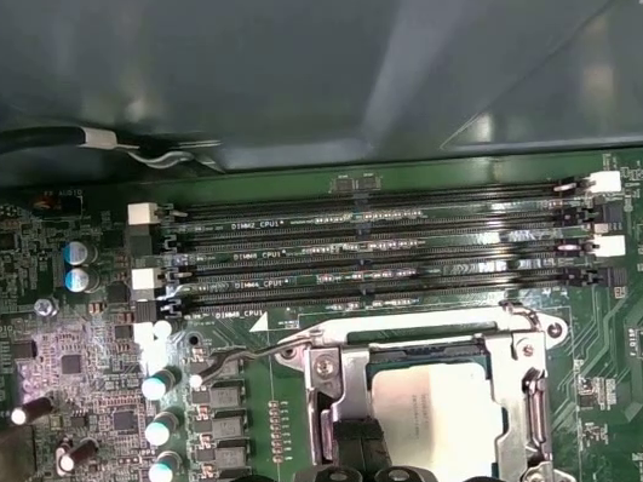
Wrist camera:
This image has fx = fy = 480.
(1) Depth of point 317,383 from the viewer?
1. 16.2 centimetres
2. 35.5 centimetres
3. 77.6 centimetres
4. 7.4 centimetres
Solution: 1
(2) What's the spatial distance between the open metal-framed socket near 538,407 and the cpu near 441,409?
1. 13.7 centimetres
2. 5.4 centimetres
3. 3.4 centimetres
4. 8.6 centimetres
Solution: 3
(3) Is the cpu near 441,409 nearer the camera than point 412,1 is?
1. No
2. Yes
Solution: 1
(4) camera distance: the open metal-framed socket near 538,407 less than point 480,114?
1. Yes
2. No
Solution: 2
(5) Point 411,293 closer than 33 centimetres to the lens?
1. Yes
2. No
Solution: 1
